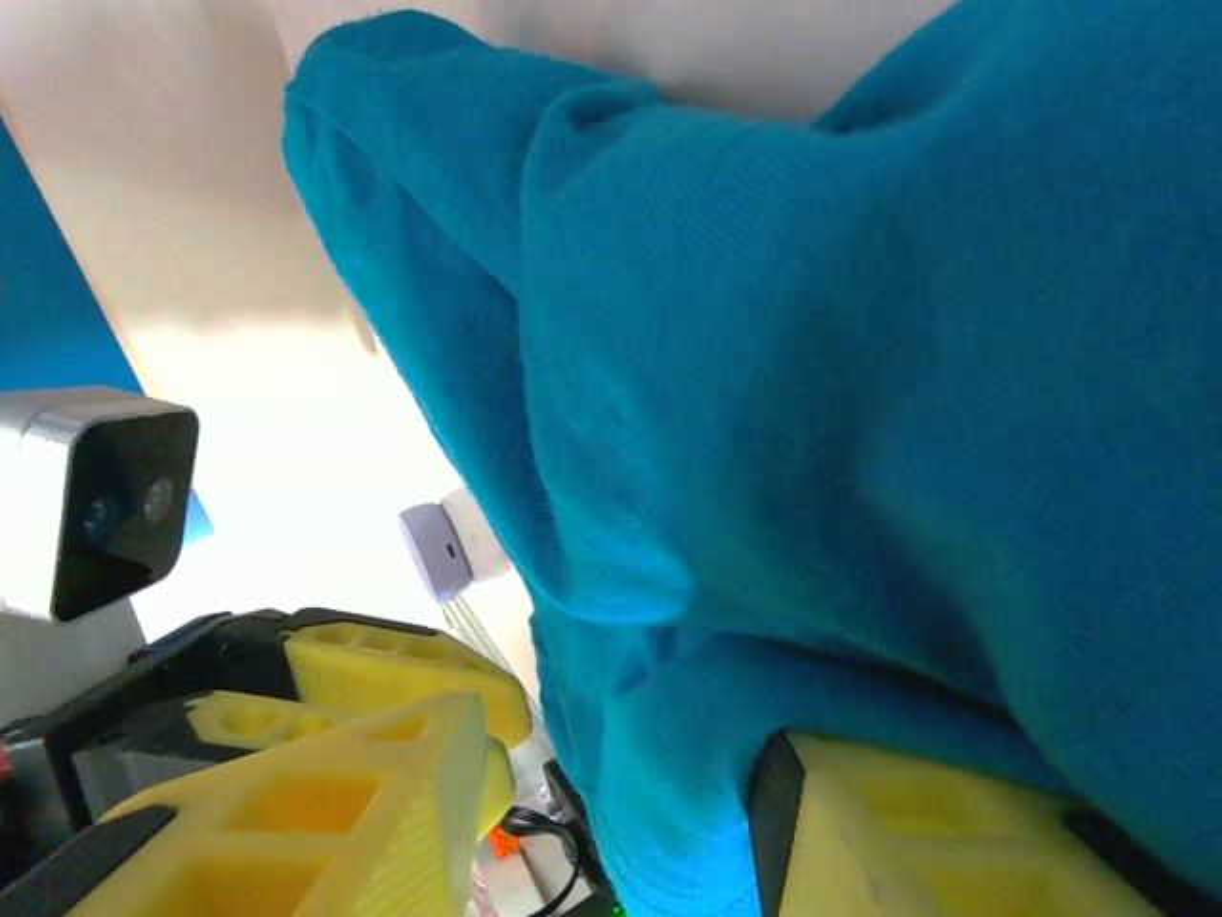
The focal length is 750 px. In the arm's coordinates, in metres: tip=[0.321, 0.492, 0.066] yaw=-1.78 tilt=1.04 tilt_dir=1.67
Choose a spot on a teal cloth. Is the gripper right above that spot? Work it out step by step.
Teal cloth: pixel (829, 415)
Where the gripper would land: (640, 714)
Offset right in the image ≈ 0.006 m
Offset up in the image ≈ 0.048 m
Image right, in the arm's axes = (cos(yaw), sin(yaw)) = (cos(-1.78), sin(-1.78)) = (-0.208, -0.978)
Image up, in the arm's axes = (-sin(yaw), cos(yaw)) = (0.978, -0.208)
Move = offset right × image right + offset up × image up = 0.006 × (-0.208, -0.978) + 0.048 × (0.978, -0.208) = (0.046, -0.016) m
Target = tip + move = (0.321, 0.492) + (0.046, -0.016) = (0.367, 0.476) m
Length of the move = √(0.046² + (-0.016)²) = 0.049 m
Lined up (within 0.02 m)? 0.049 ≥ 0.02, so no
